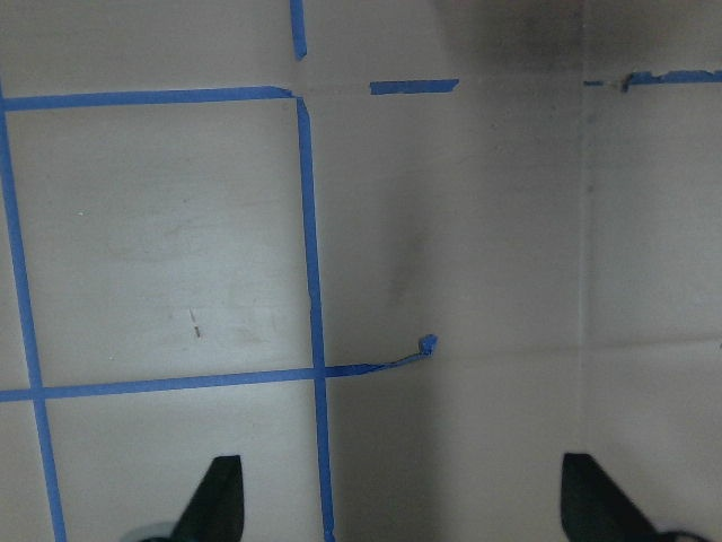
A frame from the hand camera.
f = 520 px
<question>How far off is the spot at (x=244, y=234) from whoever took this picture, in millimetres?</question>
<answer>442</answer>
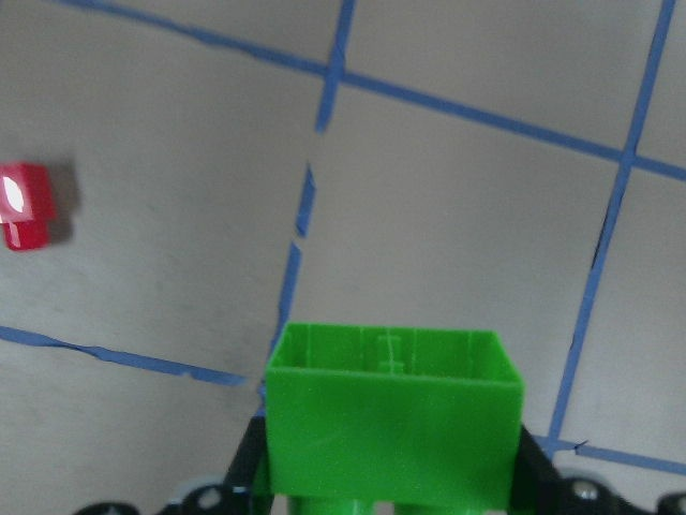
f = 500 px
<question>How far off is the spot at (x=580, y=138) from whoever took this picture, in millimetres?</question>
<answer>393</answer>
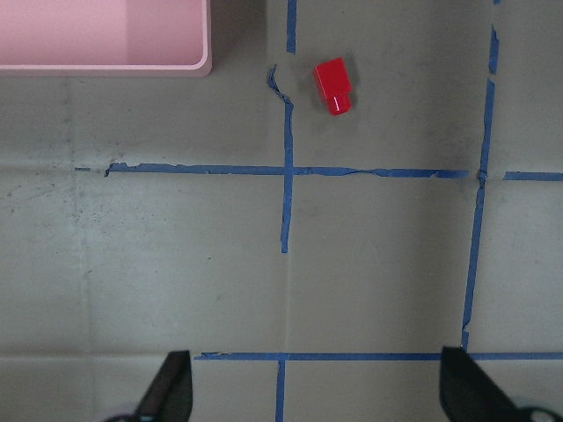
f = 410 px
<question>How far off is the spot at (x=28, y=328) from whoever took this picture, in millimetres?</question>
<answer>512</answer>
